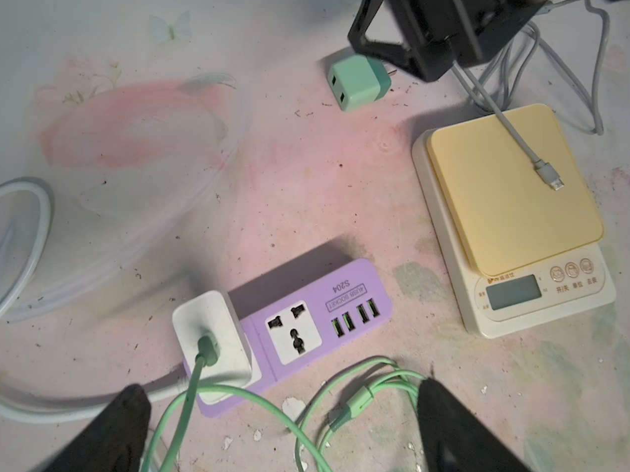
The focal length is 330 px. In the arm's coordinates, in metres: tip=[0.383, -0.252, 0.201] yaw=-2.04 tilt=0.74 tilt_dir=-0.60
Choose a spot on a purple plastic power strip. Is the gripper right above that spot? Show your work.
Purple plastic power strip: at (311, 321)
Spot straight below the gripper: (258, 328)
Offset right in the picture: about 0.039 m
Offset up in the picture: about 0.004 m
Picture right, in the arm's axes = (cos(yaw), sin(yaw)) = (cos(-2.04), sin(-2.04)) = (-0.452, -0.892)
Picture up, in the arm's axes = (-sin(yaw), cos(yaw)) = (0.892, -0.452)
Move = offset right * picture right + offset up * picture up = 0.039 * (-0.452, -0.892) + 0.004 * (0.892, -0.452) = (-0.014, -0.037) m
New position = tip + move = (0.383, -0.252) + (-0.014, -0.037) = (0.369, -0.289) m
Length of the move = sqrt((-0.014)^2 + (-0.037)^2) = 0.040 m
Lined up (within 0.02 m)? 0.040 >= 0.02, so no
